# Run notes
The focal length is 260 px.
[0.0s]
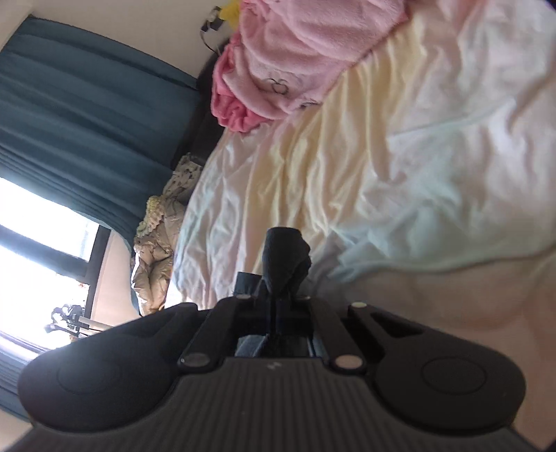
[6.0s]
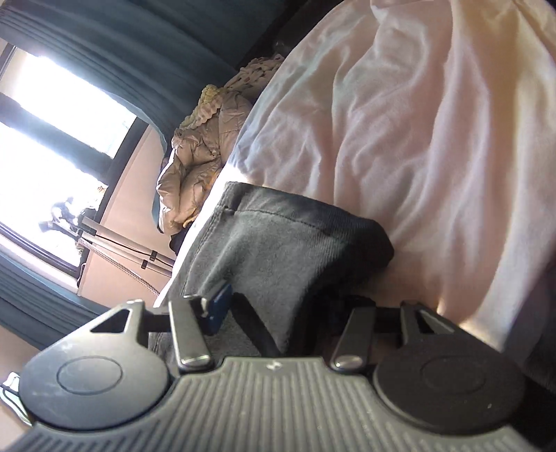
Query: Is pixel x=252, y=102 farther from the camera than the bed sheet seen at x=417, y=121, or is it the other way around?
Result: Between the bed sheet seen at x=417, y=121 and pixel x=252, y=102, the one that lies farther from the camera is pixel x=252, y=102.
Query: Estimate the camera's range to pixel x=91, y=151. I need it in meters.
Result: In camera coordinates, pixel x=91, y=151 has a depth of 1.284m.
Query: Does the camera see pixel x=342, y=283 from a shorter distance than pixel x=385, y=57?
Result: yes
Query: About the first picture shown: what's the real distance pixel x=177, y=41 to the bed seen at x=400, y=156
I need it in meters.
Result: distance from pixel x=177, y=41 to the bed seen at x=400, y=156 is roughly 1.633m
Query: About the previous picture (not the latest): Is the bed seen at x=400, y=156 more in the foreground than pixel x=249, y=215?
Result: yes
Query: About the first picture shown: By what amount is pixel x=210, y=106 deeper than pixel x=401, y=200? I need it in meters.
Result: Behind pixel x=401, y=200, at a greater camera distance, sits pixel x=210, y=106, by 1.415m.
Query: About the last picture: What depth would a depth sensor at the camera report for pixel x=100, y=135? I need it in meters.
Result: The range from the camera to pixel x=100, y=135 is 1.288m.
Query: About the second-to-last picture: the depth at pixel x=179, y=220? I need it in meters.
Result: The scene depth at pixel x=179, y=220 is 1.116m.
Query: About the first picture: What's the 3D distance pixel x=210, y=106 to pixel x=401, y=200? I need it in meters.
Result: The straight-line distance between pixel x=210, y=106 and pixel x=401, y=200 is 1.700m.
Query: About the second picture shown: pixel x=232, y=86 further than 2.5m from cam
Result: no
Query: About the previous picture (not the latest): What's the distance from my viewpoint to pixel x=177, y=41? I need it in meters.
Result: The distance between the camera and pixel x=177, y=41 comes out to 1.232m.
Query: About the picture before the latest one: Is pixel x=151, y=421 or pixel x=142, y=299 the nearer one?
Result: For pixel x=151, y=421 versus pixel x=142, y=299, closer to the camera is pixel x=151, y=421.
